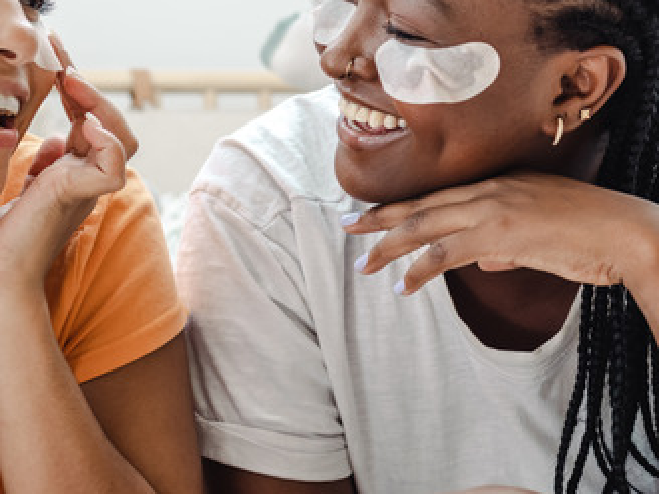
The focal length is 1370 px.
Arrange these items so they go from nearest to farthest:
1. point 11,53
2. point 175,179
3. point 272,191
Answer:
point 11,53
point 272,191
point 175,179

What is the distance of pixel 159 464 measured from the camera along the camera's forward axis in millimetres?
1167

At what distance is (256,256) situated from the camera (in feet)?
4.17

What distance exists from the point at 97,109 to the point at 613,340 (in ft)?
1.67

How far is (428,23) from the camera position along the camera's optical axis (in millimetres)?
1115

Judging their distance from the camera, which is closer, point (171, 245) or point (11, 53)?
point (11, 53)

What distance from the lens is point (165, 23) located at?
3.00m

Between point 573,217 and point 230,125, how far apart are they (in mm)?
1820

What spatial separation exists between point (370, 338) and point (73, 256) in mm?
284

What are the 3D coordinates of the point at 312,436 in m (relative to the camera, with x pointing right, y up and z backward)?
(-0.02, -0.17, -1.23)

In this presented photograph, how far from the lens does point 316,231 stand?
1268mm

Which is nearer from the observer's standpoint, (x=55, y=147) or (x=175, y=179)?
(x=55, y=147)

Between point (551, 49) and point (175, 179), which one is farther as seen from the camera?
point (175, 179)

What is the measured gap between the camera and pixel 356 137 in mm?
1173

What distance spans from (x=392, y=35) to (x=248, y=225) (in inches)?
9.6

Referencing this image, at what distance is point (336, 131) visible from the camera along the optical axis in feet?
4.21

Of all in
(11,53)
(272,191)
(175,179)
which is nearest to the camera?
(11,53)

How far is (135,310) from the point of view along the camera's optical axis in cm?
121

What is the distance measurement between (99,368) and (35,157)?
0.72 ft

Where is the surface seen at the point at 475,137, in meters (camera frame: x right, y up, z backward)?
(0.12, 0.09, -1.17)

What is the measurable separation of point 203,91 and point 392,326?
1.70m

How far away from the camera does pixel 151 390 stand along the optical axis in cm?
119

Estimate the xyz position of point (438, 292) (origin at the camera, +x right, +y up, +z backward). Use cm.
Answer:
(10, -4, -128)
